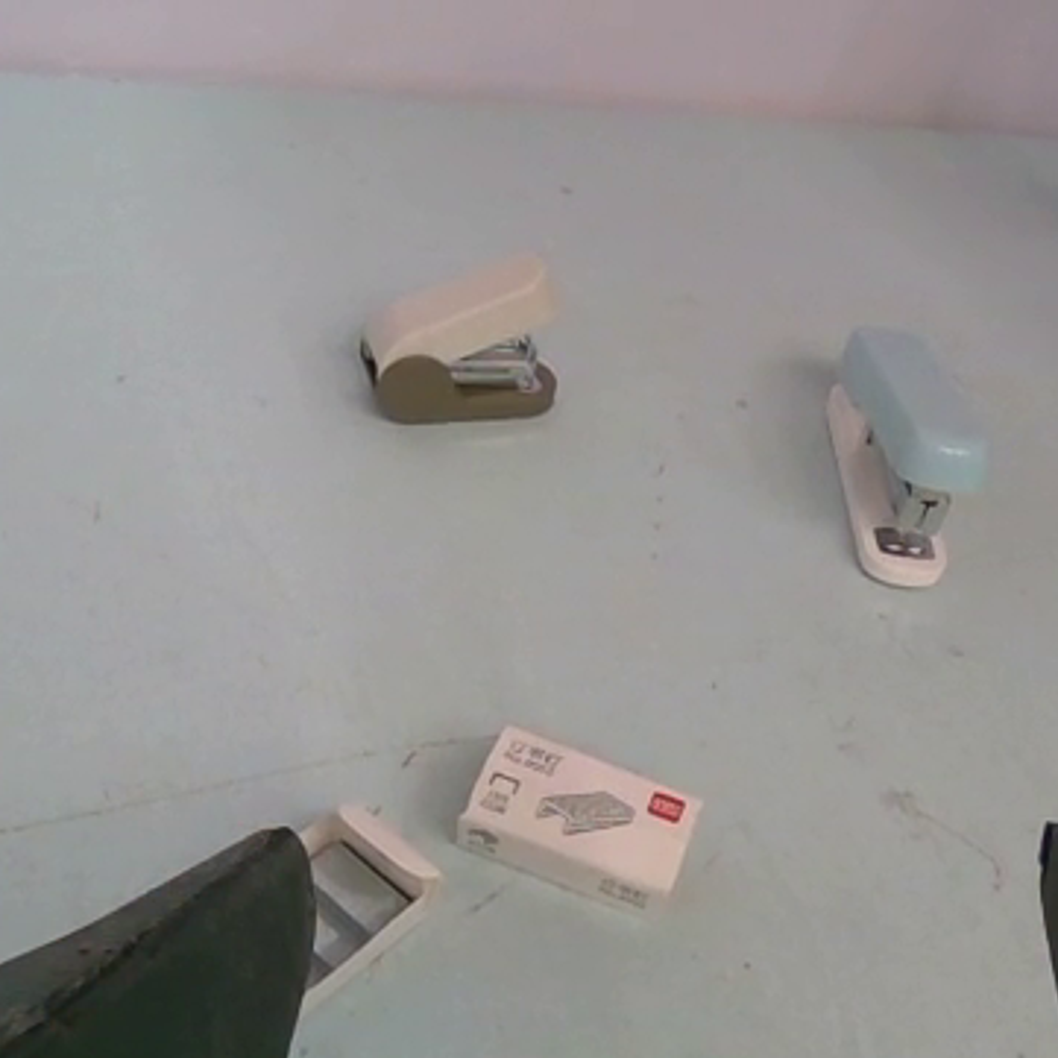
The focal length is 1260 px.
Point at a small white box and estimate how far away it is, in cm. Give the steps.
Location: (575, 822)
Opposite edges: (477, 783), (682, 863)
Apparent size = √((682 - 477)² + (863 - 783)²) = 220 px
True size ≈ 5.4 cm
Depth = focal length × true size / apparent size = 1260 × 5.4 / 220 = 30.9 cm
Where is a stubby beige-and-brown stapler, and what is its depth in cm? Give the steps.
Location: (452, 367)
Opposite edges: (361, 347), (531, 336)
Apparent size = √((531 - 361)² + (347 - 336)²) = 170 px
True size ≈ 5.7 cm
Depth = focal length × true size / apparent size = 1260 × 5.7 / 170 = 42.2 cm
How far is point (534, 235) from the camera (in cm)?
52.8
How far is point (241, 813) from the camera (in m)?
0.310
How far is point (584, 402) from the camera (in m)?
0.455
